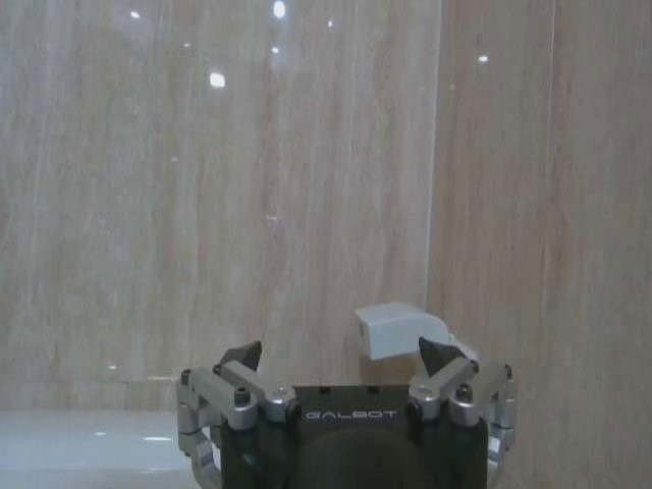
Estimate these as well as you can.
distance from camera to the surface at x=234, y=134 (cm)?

47.4 centimetres

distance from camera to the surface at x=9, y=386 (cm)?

39.9 centimetres

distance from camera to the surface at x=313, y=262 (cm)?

47.5 centimetres

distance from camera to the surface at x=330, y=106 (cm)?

50.5 centimetres

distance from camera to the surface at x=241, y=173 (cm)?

47.0 centimetres

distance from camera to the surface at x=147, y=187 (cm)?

44.5 centimetres

